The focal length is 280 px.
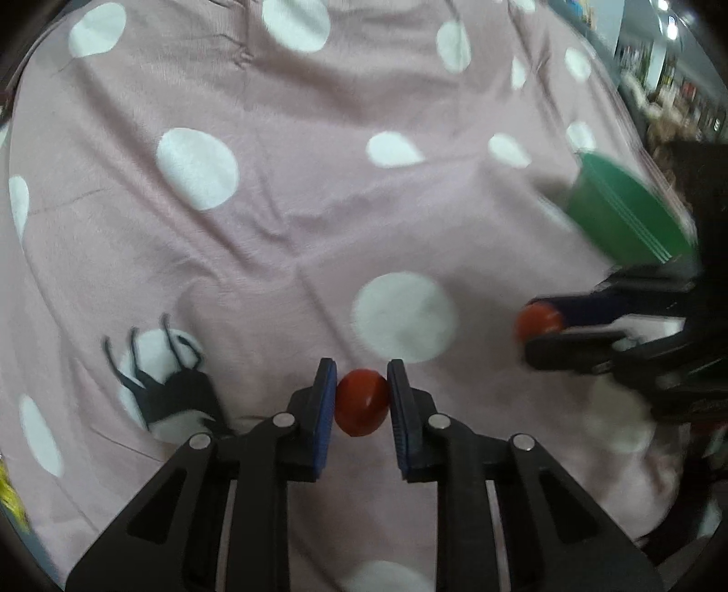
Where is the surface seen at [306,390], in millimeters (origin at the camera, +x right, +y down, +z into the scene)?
(-22, 35, 99)

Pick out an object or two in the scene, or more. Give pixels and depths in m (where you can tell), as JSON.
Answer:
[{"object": "pink polka-dot blanket", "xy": [296, 219], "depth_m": 0.197}, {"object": "small red tomato", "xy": [363, 402], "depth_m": 0.107}, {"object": "green bowl", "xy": [628, 219]}]

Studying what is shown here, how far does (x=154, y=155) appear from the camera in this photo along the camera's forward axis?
0.13 meters

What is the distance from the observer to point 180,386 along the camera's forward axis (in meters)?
0.13

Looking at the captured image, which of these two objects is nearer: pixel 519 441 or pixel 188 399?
pixel 519 441

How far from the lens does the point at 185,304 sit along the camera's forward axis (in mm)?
144

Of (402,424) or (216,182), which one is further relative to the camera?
(216,182)

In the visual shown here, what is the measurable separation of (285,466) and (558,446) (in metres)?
0.16

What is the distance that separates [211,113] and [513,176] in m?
0.28

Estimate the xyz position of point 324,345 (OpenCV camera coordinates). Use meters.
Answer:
(-0.026, 0.031, 0.174)

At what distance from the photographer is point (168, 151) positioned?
13.6 centimetres

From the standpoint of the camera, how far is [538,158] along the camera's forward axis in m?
0.34

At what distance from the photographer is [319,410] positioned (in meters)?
0.09

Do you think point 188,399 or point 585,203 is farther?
point 585,203

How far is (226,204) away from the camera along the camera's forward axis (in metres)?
0.17

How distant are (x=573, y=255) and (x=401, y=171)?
173 mm

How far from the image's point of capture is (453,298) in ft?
0.64

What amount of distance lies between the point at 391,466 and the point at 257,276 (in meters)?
0.15
